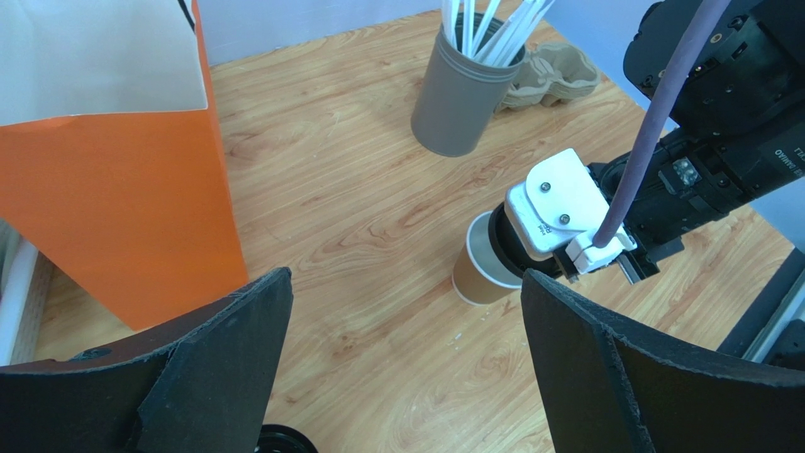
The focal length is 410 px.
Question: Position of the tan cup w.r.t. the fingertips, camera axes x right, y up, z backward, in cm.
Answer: (7.8, -3.3, -26.0)

